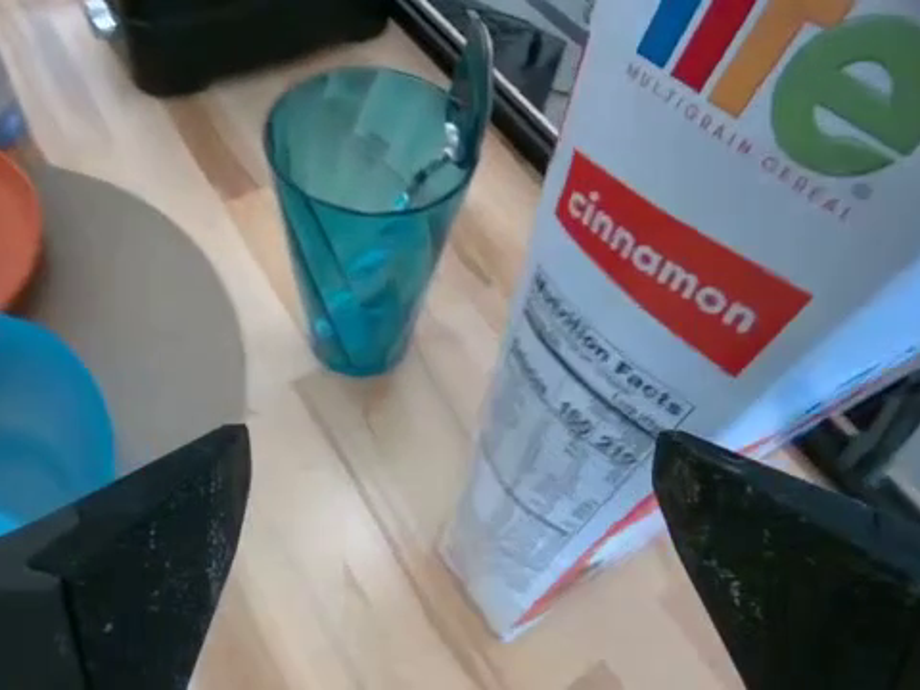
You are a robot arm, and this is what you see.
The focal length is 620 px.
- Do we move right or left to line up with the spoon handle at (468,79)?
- Right.
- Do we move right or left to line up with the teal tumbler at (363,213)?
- Left.
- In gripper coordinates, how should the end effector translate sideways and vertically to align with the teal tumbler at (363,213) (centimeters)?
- Left 2.6 centimeters and up 2.1 centimeters.
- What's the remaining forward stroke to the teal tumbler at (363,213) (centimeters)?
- 14.8 centimeters.
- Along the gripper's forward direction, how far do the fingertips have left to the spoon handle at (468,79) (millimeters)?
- 165 millimeters.
